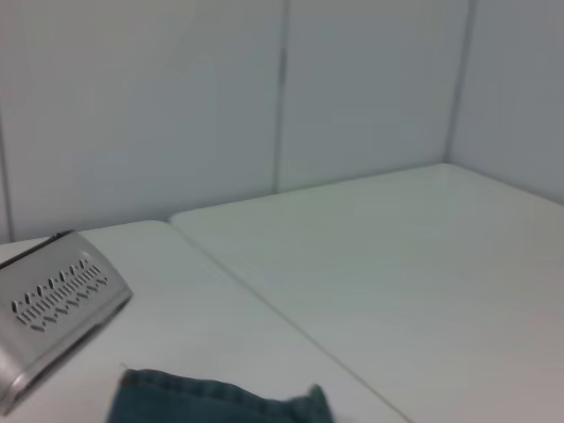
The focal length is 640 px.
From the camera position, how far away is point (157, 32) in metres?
0.80

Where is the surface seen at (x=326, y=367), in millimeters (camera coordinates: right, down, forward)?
(41, 144, 598)

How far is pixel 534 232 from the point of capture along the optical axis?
92.5 cm

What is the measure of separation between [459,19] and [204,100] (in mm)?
472

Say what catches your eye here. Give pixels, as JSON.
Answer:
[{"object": "grey vented housing", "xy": [26, 318]}]

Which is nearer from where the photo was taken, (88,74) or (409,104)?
(88,74)

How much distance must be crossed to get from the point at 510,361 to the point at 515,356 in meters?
0.01

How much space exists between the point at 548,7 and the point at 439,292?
0.51m

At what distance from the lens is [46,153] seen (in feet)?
2.56

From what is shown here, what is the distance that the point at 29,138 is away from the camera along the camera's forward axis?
76.4 cm

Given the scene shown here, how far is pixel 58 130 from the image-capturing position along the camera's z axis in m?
0.78

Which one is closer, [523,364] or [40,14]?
[523,364]

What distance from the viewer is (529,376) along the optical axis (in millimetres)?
609

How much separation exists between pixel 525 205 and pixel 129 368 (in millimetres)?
699

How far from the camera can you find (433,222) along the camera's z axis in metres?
0.93

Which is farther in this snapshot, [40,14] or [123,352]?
[40,14]

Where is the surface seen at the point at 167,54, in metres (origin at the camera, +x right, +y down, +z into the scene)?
(-0.146, -0.199, 0.815)

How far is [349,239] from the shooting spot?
0.86 meters
